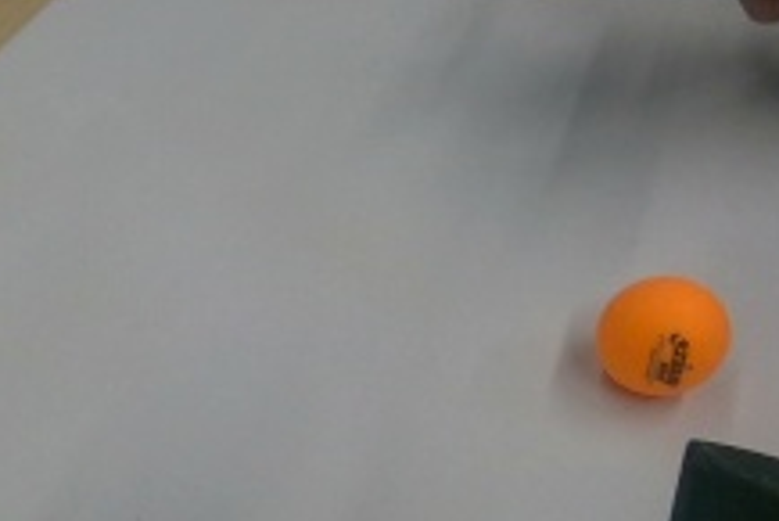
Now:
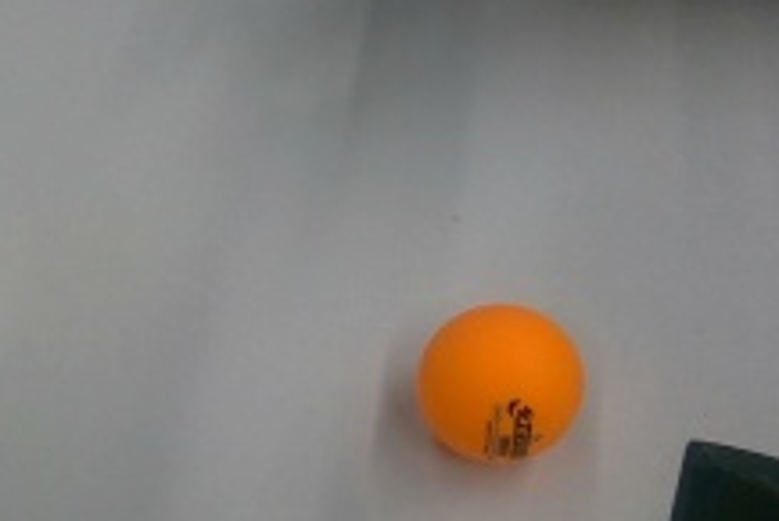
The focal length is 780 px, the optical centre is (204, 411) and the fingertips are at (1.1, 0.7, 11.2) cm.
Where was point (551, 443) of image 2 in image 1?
[700, 379]
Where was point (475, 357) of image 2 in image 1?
[645, 307]
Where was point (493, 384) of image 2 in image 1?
[658, 323]
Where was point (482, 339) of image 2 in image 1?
[652, 295]
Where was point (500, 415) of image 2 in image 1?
[663, 343]
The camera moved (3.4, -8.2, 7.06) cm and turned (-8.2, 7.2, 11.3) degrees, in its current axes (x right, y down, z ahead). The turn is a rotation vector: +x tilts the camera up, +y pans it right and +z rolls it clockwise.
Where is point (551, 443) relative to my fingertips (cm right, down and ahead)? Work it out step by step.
Same point in image 1: (700, 379)
Lens distortion: small
With the camera's turn undone = (700, 379) rotated by (8.2, -7.2, -11.3) degrees = (557, 188)
Shift in y = 188 - 443 = -255 px
Pixels from centre = 188 - 411 = -223 px
Depth = (focal length * move down - pixels from centre * move ahead) / shift = (780 * (-8.2) - (-223) * 7.06) / (-255) = (-6396 - (-1574.38)) / (-255) = -4821.62 / (-255) = 18.9 cm
Right of the camera = (x - centre x) * depth / focal length = (551 - 204) * 18.9 / 780 = 8.4 cm
Down from the camera = (y - centre y) * depth / focal length = (443 - 411) * 18.9 / 780 = 0.8 cm
From the fingertips = (right, down, depth) - fingertips = (8.4, 0.8, 18.9) - (1.1, 0.7, 11.2) = (7.3, 0.1, 7.7) cm
If I closed now, would that point be between the fingertips? no
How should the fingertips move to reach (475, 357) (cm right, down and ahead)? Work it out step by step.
Same point in image 1: (645, 307)
Lens distortion: small
With the camera's turn undone = (645, 307) rotated by (8.2, -7.2, -11.3) degrees = (499, 126)
Shift in y = 126 - 357 = -231 px
Pixels from centre = 126 - 411 = -285 px
Depth = (focal length * move down - pixels from centre * move ahead) / shift = (780 * (-8.2) - (-285) * 7.06) / (-231) = (-6396 - (-2012.1)) / (-231) = -4383.9 / (-231) = 19.0 cm
Right of the camera = (x - centre x) * depth / focal length = (475 - 204) * 19.0 / 780 = 6.6 cm
Down from the camera = (y - centre y) * depth / focal length = (357 - 411) * 19.0 / 780 = -1.3 cm
From the fingertips = (right, down, depth) - fingertips = (6.6, -1.3, 19.0) - (1.1, 0.7, 11.2) = (5.5, -2.0, 7.8) cm
If I closed now, would that point be between the fingertips? no
